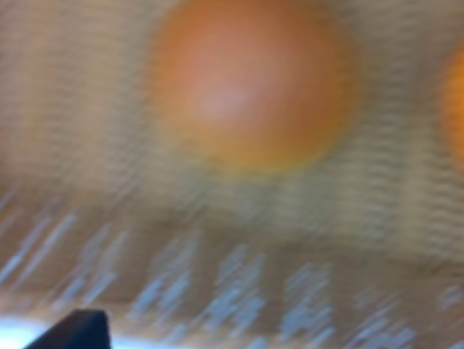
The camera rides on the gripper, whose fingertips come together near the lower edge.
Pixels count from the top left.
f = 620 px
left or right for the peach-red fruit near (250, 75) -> Left.
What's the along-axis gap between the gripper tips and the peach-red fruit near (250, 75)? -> Approximately 0.098 m.
